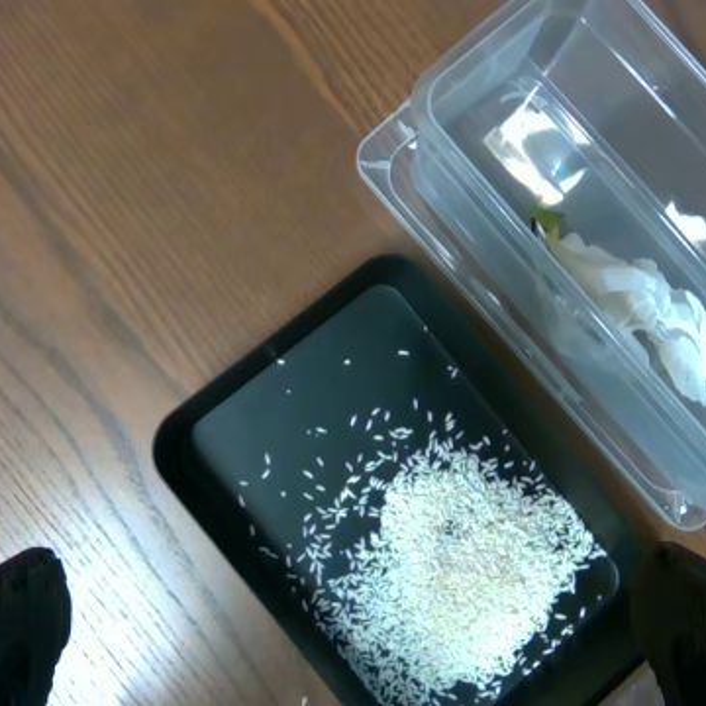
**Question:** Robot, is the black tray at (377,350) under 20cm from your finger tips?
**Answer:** Nope.

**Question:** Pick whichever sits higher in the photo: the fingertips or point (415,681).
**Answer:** The fingertips.

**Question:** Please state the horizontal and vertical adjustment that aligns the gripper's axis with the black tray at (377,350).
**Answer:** Right: 1.9cm, down: 10.2cm.

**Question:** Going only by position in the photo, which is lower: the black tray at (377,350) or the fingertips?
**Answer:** The fingertips.

